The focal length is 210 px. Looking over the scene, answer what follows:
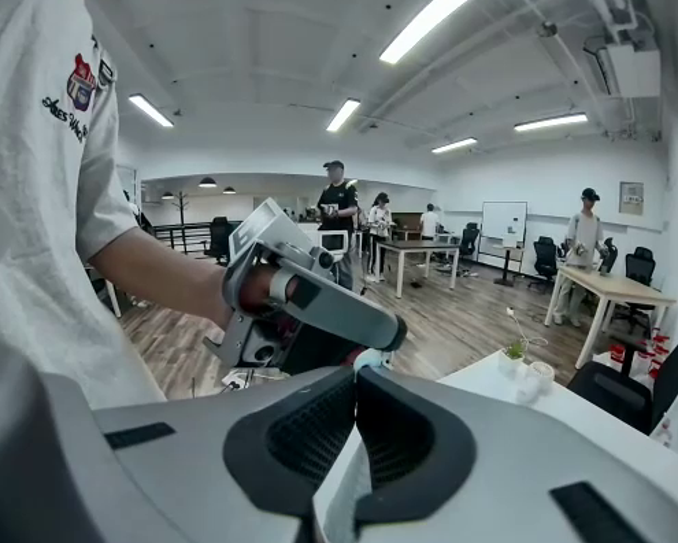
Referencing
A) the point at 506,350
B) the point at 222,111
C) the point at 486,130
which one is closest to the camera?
the point at 506,350

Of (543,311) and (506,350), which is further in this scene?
(543,311)

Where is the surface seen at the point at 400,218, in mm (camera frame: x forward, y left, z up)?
(6372, -1981, 1713)

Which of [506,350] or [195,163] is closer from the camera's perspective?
[506,350]

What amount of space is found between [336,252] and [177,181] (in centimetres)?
621.0

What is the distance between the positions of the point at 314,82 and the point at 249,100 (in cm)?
159.5

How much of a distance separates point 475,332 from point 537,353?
67.8 centimetres

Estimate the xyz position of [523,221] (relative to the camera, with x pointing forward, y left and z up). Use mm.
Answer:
(3521, -4106, 1105)

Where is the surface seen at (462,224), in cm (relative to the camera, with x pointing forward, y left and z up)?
(527.1, -354.2, 136.2)

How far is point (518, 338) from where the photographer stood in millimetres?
1714

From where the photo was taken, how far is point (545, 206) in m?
3.04

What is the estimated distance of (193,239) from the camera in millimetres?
4939

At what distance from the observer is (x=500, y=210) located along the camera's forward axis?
4.04 meters

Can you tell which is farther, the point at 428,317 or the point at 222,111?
the point at 222,111

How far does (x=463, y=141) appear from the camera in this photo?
11.196 ft

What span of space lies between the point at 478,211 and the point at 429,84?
3.60m

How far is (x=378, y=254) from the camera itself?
3.56 meters

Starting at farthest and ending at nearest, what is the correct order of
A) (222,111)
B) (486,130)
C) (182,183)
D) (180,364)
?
(182,183) → (222,111) → (486,130) → (180,364)

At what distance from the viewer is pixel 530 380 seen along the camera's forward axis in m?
0.33

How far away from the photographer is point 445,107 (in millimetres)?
3120

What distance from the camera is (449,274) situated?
4.12 metres

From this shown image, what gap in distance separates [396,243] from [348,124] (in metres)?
3.54

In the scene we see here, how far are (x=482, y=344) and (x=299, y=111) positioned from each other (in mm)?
5625
